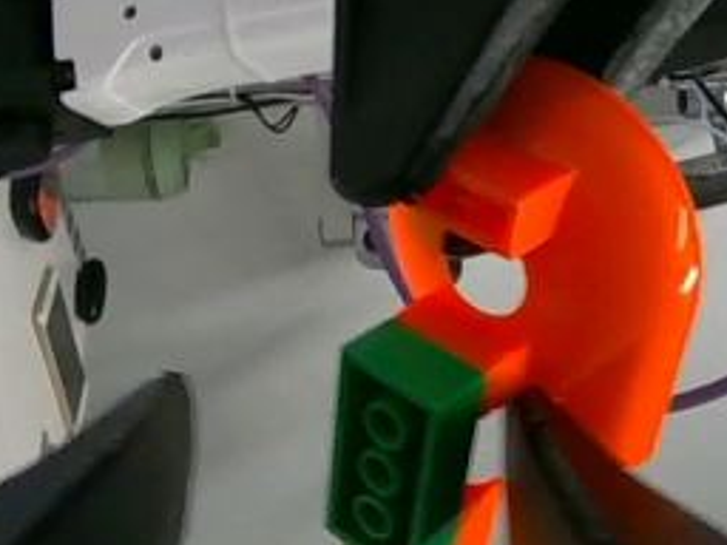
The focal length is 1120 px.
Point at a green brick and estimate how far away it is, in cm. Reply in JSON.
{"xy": [410, 401], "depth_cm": 12.8}
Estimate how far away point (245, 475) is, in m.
1.604
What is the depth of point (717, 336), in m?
1.402
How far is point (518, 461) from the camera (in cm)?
12.5
